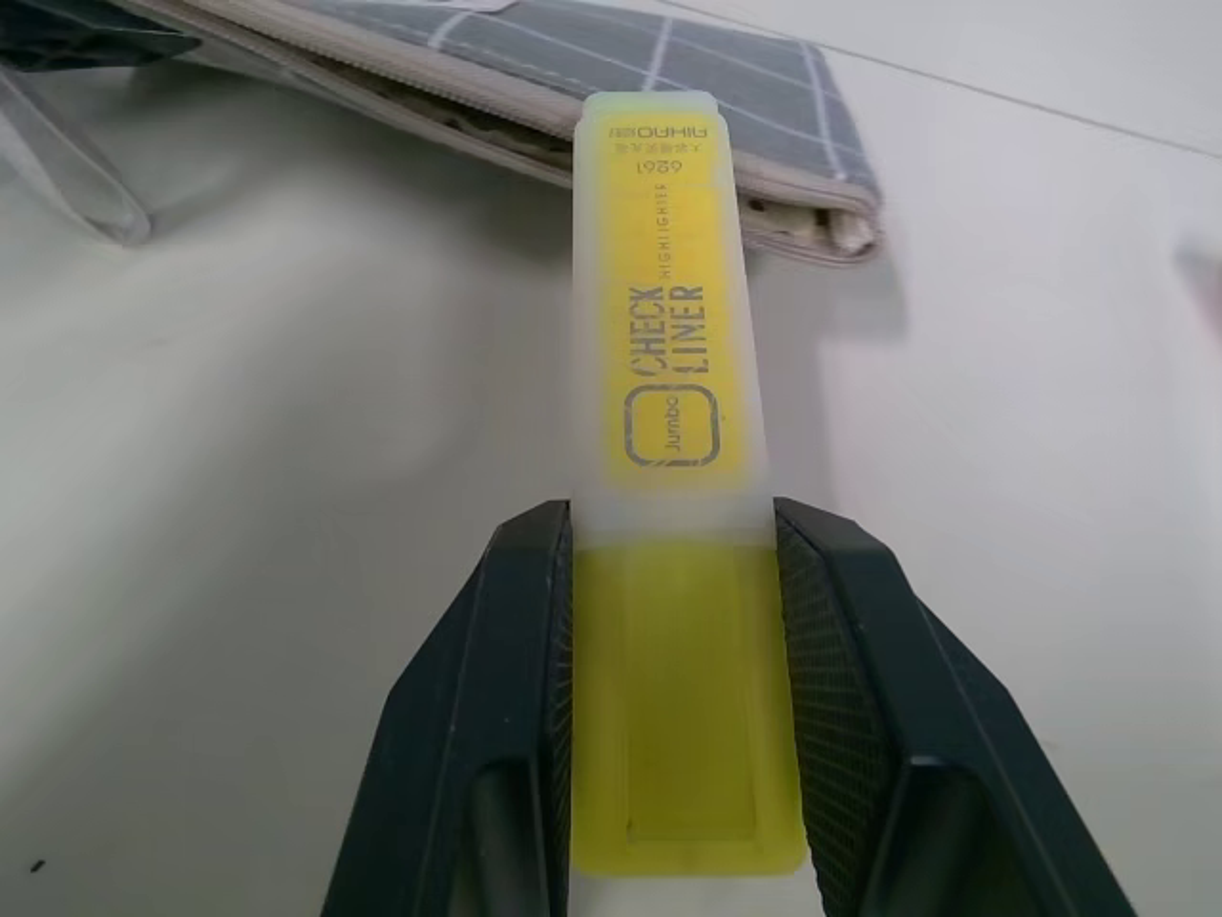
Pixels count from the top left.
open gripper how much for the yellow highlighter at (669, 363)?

About 2.2 cm.

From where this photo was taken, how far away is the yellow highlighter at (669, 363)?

I'd say 9.7 cm.

